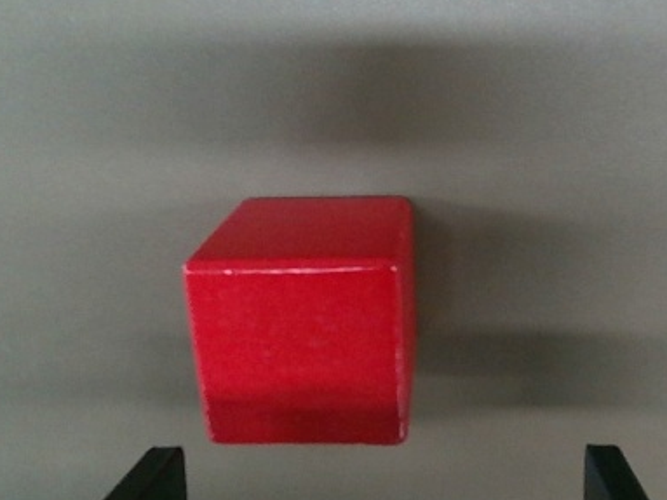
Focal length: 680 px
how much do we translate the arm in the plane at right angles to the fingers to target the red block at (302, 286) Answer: 1.8 centimetres left / 4.5 centimetres up
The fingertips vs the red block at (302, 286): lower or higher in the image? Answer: lower
